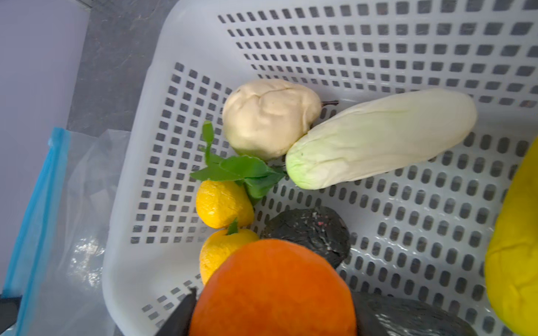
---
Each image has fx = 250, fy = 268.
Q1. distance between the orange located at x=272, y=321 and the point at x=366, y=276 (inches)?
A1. ~6.6 inches.

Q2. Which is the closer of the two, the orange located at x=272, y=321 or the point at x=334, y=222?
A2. The orange located at x=272, y=321.

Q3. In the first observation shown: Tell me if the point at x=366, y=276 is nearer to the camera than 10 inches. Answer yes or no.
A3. Yes.

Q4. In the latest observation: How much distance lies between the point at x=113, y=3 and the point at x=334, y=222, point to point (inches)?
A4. ~23.6 inches.

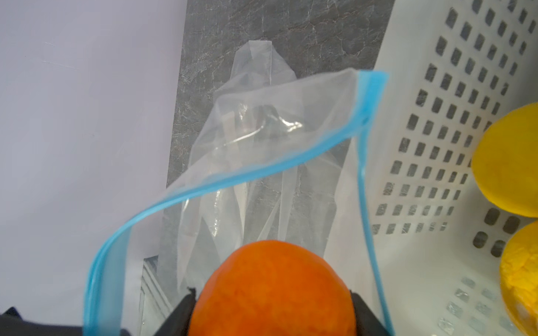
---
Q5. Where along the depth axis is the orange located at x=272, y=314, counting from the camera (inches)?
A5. ~2.7 inches.

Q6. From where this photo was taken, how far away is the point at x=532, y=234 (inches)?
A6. ~4.6 inches.

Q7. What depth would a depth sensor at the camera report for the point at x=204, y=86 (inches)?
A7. ~16.9 inches.

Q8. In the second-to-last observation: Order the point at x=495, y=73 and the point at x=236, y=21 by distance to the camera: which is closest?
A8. The point at x=495, y=73.

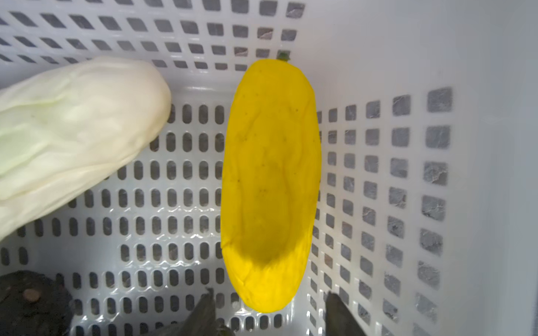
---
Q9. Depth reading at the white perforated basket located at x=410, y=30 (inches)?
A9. ~2.9 inches.

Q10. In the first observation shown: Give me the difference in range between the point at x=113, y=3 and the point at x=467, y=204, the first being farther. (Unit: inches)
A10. ~12.8 inches.

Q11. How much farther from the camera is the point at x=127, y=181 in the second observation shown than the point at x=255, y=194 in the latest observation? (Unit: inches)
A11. 17.5 inches.

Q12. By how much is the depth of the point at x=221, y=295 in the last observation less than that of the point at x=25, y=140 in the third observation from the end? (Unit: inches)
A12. 15.4 inches.

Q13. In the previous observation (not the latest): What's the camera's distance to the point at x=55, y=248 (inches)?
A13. ~19.9 inches.

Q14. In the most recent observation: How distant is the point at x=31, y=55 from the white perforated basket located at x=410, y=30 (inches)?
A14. ~6.4 inches.

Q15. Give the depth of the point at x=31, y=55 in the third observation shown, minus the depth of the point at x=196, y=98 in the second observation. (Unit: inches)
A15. -13.0 inches.

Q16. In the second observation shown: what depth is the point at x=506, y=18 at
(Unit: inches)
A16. ~4.8 inches.

